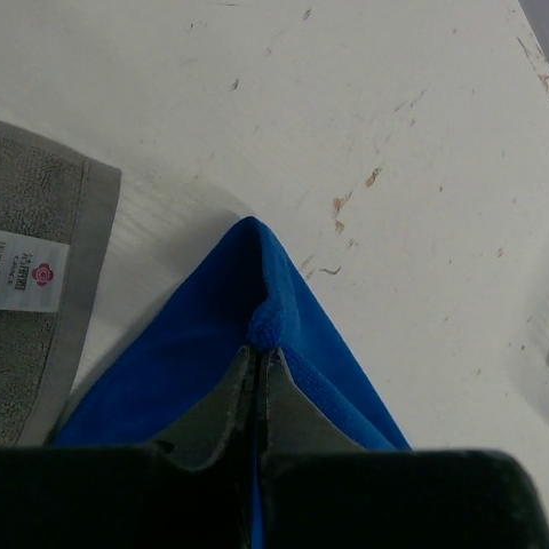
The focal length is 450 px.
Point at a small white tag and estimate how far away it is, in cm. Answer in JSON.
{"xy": [9, 271], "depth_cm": 16.9}
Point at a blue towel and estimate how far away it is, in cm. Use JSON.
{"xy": [246, 296], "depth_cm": 22.8}
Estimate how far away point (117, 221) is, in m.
0.20
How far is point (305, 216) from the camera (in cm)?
26.3
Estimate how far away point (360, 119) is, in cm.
27.5
